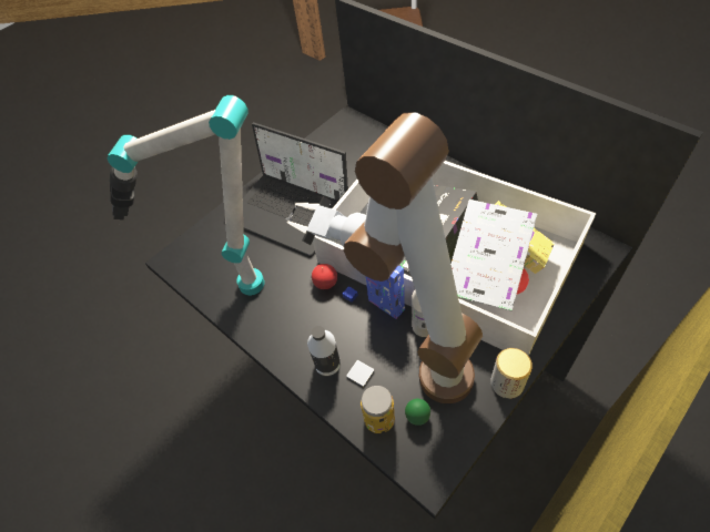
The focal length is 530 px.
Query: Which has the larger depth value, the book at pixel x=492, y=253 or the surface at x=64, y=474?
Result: surface at x=64, y=474
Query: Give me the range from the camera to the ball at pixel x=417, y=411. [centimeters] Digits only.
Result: 114
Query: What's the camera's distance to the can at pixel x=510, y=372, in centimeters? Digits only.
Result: 112
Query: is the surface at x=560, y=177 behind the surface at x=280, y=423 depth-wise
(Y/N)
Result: N.
